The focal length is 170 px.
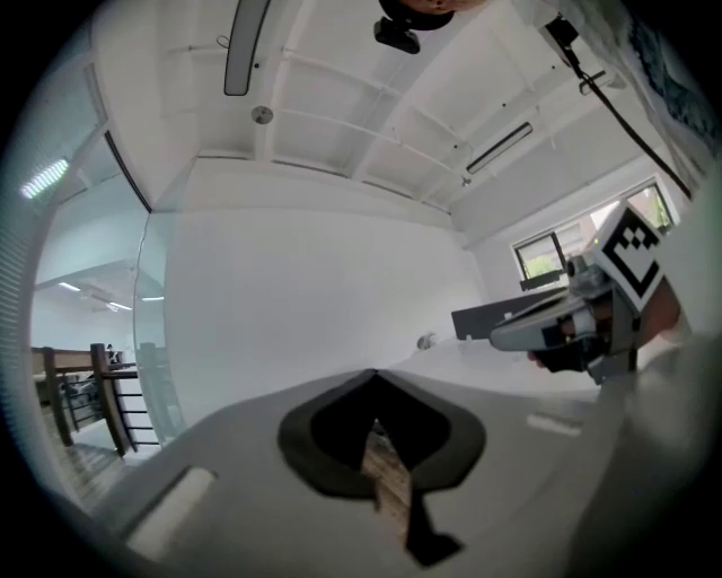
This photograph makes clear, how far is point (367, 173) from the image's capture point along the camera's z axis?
2.567m

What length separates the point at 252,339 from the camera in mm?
1197

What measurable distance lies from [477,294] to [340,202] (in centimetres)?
316.2

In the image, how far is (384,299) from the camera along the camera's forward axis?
1.960 meters

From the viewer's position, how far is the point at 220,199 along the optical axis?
4.446 ft

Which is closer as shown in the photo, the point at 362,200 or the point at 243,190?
the point at 243,190

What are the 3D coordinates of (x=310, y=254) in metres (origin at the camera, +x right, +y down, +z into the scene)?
(-0.566, -0.341, 1.679)

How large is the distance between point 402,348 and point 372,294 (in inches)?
28.22

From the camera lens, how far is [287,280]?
148.7 cm

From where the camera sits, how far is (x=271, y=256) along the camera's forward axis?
147.4 centimetres

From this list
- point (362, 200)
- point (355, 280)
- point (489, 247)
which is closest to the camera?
point (355, 280)

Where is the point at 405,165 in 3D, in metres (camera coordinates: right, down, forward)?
(0.677, -2.096, 2.500)

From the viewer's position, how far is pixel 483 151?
1915 mm

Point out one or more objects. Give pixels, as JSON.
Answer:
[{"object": "glass door", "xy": [152, 339]}]

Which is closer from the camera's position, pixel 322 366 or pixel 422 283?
pixel 322 366

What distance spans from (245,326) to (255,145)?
2085 millimetres

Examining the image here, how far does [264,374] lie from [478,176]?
4.629 metres

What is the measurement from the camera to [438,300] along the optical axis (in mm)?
2440
